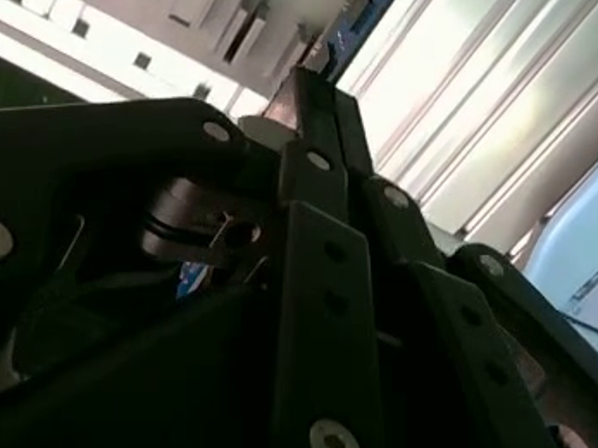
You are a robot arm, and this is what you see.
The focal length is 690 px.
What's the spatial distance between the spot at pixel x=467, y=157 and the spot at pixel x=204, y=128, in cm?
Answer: 34.3 centimetres
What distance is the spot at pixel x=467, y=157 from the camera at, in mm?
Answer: 433 millimetres
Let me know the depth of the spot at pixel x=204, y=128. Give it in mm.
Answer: 114 millimetres
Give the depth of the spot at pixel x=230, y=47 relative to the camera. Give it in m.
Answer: 0.365 metres
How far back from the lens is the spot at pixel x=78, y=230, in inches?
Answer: 3.9 inches
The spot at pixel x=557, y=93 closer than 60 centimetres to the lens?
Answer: Yes
